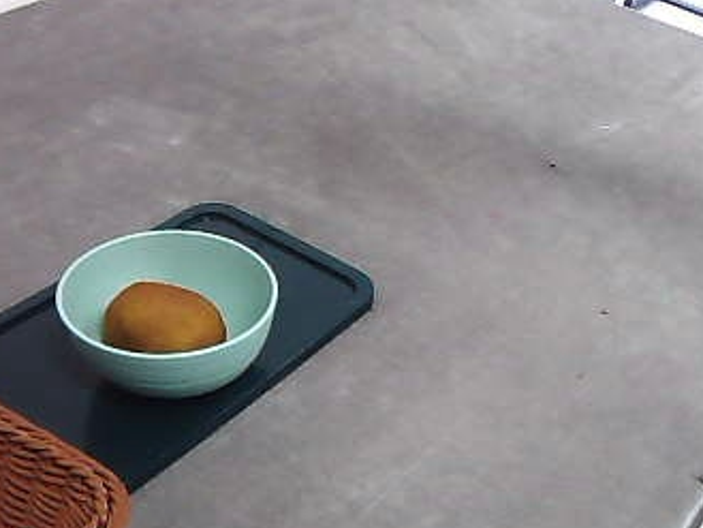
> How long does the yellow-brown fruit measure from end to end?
The real-world length of the yellow-brown fruit comes to approximately 6.6 centimetres.
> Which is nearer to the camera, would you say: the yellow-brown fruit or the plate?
Of the plate and the yellow-brown fruit, the one nearer the lens is the yellow-brown fruit.
